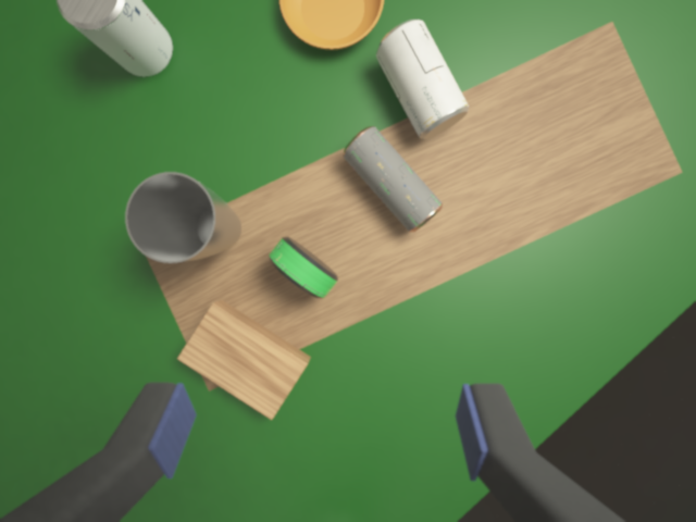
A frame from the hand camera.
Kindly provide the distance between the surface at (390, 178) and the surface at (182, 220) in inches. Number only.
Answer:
10.2
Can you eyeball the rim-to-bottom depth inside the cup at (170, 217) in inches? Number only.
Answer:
5.1
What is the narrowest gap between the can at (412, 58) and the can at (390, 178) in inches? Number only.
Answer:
1.3
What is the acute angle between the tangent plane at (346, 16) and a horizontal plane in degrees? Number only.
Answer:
0
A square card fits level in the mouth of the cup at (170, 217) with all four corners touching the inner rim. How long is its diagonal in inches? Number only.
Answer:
3.3
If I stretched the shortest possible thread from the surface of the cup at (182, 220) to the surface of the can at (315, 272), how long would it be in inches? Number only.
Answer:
1.8
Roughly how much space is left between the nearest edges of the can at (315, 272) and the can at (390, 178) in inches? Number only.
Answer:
4.1
